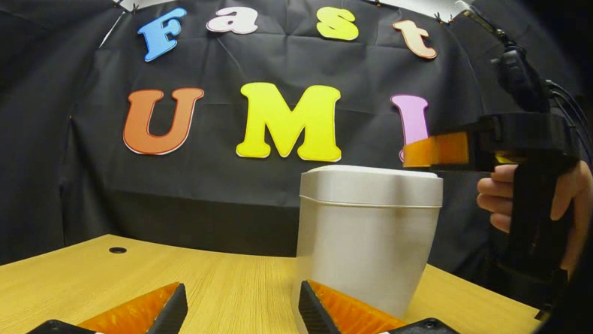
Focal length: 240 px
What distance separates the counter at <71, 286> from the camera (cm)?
Around 22.3 centimetres.

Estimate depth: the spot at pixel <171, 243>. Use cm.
Around 61.3 centimetres.

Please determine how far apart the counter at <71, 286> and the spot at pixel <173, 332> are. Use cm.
Around 37.1 centimetres.

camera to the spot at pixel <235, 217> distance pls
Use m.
Around 0.657 metres.

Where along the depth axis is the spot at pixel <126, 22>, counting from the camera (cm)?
Around 76.4 centimetres.

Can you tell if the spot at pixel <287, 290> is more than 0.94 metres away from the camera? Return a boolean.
False

